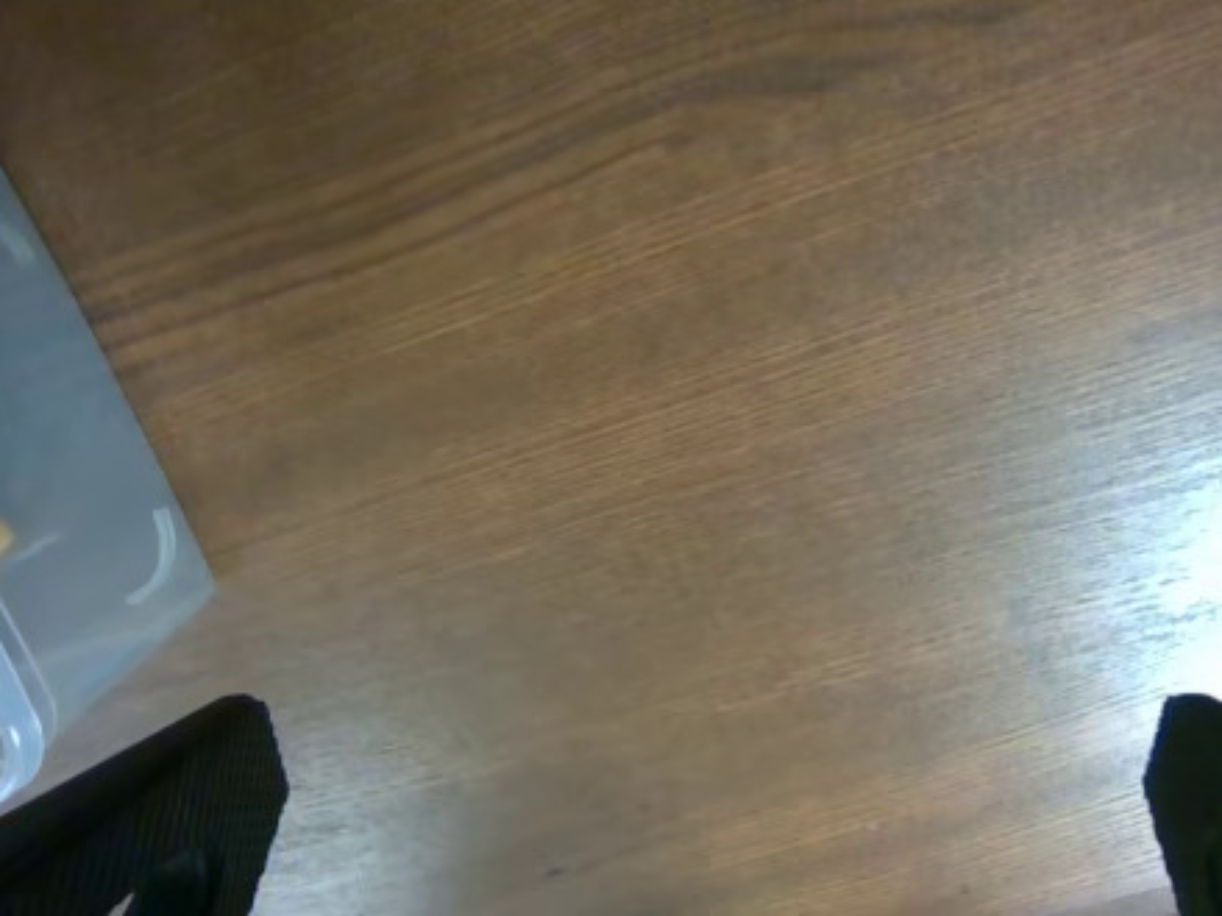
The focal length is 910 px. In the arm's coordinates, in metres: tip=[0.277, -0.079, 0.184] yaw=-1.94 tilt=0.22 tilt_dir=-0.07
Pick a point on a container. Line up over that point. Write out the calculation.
Container: at (15, 572)
Spot straight below the gripper: (746, 388)
Offset right in the picture ≈ -0.189 m
Offset up in the picture ≈ -0.038 m
Picture right, in the arm's axes = (cos(yaw), sin(yaw)) = (cos(-1.94), sin(-1.94)) = (-0.361, -0.933)
Picture up, in the arm's axes = (-sin(yaw), cos(yaw)) = (0.933, -0.361)
Move = offset right × picture right + offset up × picture up = -0.189 × (-0.361, -0.933) + (-0.038) × (0.933, -0.361) = (0.033, 0.190) m
Goal = tip + move = (0.277, -0.079) + (0.033, 0.190) = (0.310, 0.111) m
Length of the move = √(0.033² + 0.190²) = 0.193 m
Already lined up (within 0.02 m)? 0.193 ≥ 0.02, so no
